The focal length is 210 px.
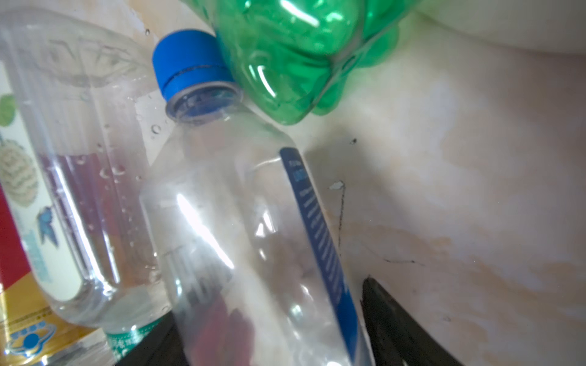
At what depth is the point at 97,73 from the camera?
0.076m

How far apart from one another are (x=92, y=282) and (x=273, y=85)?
3.43 inches

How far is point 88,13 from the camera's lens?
0.140 metres

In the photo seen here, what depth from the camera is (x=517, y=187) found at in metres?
0.079

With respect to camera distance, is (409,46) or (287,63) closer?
(287,63)

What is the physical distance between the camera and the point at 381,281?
0.316 ft

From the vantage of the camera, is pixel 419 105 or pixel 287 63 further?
pixel 419 105

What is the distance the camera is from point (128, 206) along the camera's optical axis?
2.94 inches

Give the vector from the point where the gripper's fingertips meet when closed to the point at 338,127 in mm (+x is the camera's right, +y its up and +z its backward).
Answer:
(26, 71, -3)

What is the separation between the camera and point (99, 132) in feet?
0.236

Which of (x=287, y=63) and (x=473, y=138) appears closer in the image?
(x=287, y=63)

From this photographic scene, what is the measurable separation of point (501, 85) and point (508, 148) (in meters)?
0.022

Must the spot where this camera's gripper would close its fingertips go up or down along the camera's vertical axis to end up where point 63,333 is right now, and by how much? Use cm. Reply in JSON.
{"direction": "down", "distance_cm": 2.1}

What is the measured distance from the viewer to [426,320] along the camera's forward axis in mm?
92

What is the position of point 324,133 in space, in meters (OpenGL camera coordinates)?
(0.019, 0.018, -0.099)

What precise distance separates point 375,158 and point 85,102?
0.114 m

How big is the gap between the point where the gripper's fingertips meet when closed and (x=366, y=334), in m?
0.047

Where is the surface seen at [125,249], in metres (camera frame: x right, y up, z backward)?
(-0.057, -0.026, -0.074)

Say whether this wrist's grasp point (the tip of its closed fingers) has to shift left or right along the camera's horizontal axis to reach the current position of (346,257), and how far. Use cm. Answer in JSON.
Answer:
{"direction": "right", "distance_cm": 3.1}

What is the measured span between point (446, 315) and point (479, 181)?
0.056 meters

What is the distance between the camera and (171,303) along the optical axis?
0.064 m

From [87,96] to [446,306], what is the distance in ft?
0.529

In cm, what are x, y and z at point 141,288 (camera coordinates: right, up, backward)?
(-5.5, -4.1, -7.9)

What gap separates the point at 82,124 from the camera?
0.227 feet

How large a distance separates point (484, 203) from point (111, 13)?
0.751 ft
